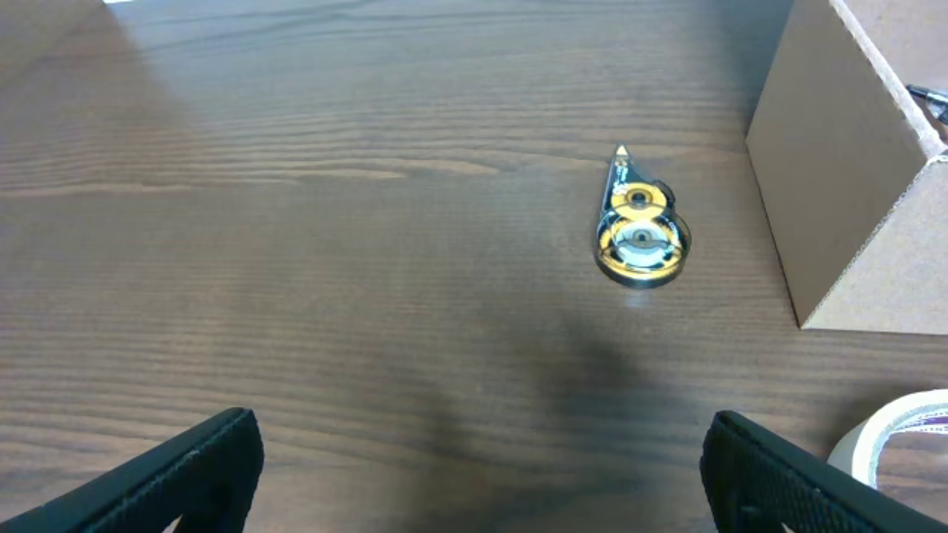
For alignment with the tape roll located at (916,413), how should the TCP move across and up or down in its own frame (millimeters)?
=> 156 millimeters right, then 49 millimeters down
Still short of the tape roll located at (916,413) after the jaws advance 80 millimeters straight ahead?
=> nope
